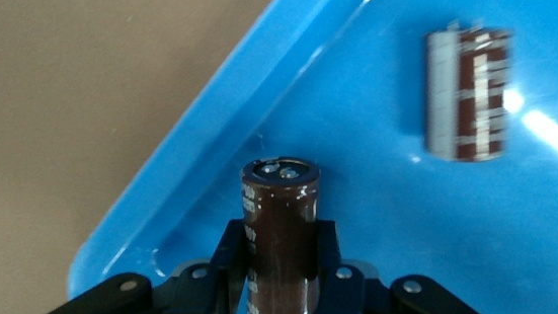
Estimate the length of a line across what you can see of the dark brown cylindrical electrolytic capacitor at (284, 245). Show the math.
Real span ≈ 2.5 cm
Endpoints: (248, 245), (316, 245)
Apparent span = 316 - 248 = 68 px
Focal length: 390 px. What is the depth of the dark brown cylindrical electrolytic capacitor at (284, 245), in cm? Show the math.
Distance = focal length · real span / apparent span = 390 · 2.5 / 68 = 14.3 cm
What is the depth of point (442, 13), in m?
0.154
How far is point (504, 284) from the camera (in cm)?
18.0
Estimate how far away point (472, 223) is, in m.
0.174
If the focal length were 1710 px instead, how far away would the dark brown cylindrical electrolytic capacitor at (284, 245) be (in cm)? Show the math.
Distance = focal length · real span / apparent span = 1710 · 2.5 / 68 = 62.9 cm
